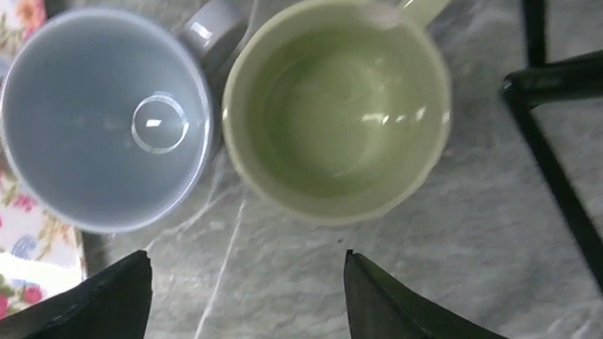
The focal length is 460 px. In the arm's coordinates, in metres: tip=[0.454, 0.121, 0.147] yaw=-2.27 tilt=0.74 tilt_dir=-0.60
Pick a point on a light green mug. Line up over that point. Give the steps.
Light green mug: at (338, 92)
Spot straight below the gripper: (276, 207)
Gap right in the image ~ 0.036 m
Gap up in the image ~ 0.066 m
Image right, in the arm's axes = (cos(yaw), sin(yaw)) = (cos(-2.27), sin(-2.27)) = (-0.644, -0.765)
Image up, in the arm's axes = (-sin(yaw), cos(yaw)) = (0.765, -0.644)
Move = gap right * image right + gap up * image up = 0.036 * (-0.644, -0.765) + 0.066 * (0.765, -0.644) = (0.027, -0.070) m
Target = tip + move = (0.454, 0.121) + (0.027, -0.070) = (0.481, 0.051) m
Length of the move = sqrt(0.027**2 + (-0.070)**2) = 0.075 m
Lined up before moving (within 0.02 m)? 0.075 >= 0.02, so no
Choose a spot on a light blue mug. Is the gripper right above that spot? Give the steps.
Light blue mug: at (110, 129)
Spot straight below the gripper: (276, 207)
Gap right in the image ~ -0.083 m
Gap up in the image ~ 0.045 m
Image right, in the arm's axes = (cos(yaw), sin(yaw)) = (cos(-2.27), sin(-2.27)) = (-0.644, -0.765)
Image up, in the arm's axes = (-sin(yaw), cos(yaw)) = (0.765, -0.644)
Move = gap right * image right + gap up * image up = -0.083 * (-0.644, -0.765) + 0.045 * (0.765, -0.644) = (0.088, 0.035) m
Target = tip + move = (0.454, 0.121) + (0.088, 0.035) = (0.542, 0.156) m
Length of the move = sqrt(0.088**2 + 0.035**2) = 0.095 m
Lined up (within 0.02 m)? 0.095 >= 0.02, so no
